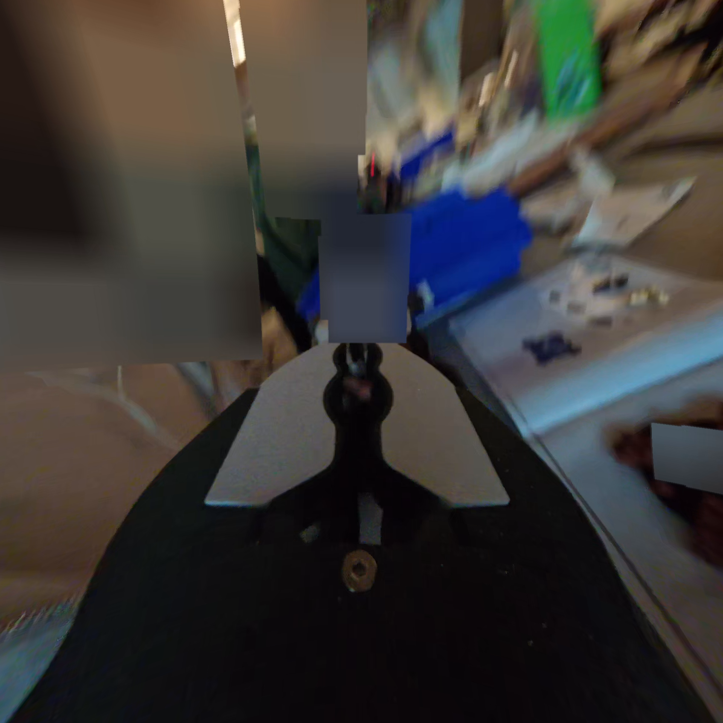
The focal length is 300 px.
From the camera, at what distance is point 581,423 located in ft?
0.677

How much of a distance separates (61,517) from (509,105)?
1469mm

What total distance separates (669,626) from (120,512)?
24.9 cm

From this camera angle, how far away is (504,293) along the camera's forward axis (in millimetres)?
372

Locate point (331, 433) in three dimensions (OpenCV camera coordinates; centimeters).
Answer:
(-0.8, 1.9, 7.9)

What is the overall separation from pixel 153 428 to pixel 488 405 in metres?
0.249

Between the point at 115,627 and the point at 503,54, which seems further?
the point at 503,54

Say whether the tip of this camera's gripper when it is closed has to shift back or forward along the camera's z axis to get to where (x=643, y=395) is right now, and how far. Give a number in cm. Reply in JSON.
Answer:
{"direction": "forward", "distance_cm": 5.4}

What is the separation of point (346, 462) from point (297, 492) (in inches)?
8.93

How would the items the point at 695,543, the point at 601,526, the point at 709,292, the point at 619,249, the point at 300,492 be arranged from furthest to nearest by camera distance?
the point at 619,249 → the point at 709,292 → the point at 601,526 → the point at 695,543 → the point at 300,492

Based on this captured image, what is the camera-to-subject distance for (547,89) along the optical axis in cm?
63.0

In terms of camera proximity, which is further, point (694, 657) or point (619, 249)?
point (619, 249)

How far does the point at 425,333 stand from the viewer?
401 millimetres

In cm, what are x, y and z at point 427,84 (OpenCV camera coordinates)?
(108.0, -455.9, 498.6)

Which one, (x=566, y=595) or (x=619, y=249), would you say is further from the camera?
(x=619, y=249)

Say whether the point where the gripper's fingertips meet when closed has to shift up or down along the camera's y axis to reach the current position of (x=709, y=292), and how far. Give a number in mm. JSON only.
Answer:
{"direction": "up", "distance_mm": 40}

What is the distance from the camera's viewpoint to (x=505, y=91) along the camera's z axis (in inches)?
34.81

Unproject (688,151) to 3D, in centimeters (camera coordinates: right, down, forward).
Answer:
(41.7, -26.7, 38.7)

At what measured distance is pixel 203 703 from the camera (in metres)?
0.037

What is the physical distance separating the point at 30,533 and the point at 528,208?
2.001 feet

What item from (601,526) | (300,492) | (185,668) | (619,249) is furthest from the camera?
(619,249)

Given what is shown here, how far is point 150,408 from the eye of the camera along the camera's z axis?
199 millimetres

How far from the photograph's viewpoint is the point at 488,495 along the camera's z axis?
2.55 inches

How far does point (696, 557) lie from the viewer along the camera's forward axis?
5.34 inches

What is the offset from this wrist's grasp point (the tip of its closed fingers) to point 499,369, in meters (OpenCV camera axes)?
(0.130, 0.017, 0.139)

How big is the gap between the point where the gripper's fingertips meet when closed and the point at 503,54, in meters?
1.097

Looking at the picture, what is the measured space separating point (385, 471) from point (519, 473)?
0.100 feet
